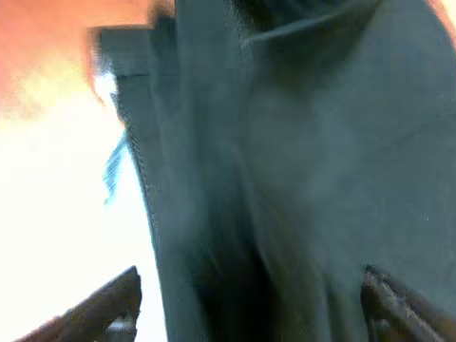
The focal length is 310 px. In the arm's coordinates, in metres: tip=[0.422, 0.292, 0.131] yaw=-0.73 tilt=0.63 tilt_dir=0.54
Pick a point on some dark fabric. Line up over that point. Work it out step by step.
Dark fabric: at (320, 174)
Spot straight below the gripper: (212, 241)
Gap right in the picture ~ 0.090 m
Gap up in the picture ~ 0.055 m
Picture right, in the arm's axes = (cos(yaw), sin(yaw)) = (cos(-0.73), sin(-0.73)) = (0.745, -0.667)
Picture up, in the arm's axes = (-sin(yaw), cos(yaw)) = (0.667, 0.745)
Move = gap right * picture right + gap up * picture up = 0.090 * (0.745, -0.667) + 0.055 * (0.667, 0.745) = (0.104, -0.019) m
New position = tip + move = (0.422, 0.292) + (0.104, -0.019) = (0.526, 0.273) m
Distance to move = sqrt(0.104**2 + (-0.019)**2) = 0.106 m
Lined up to begin with (within 0.02 m)? 0.106 >= 0.02, so no
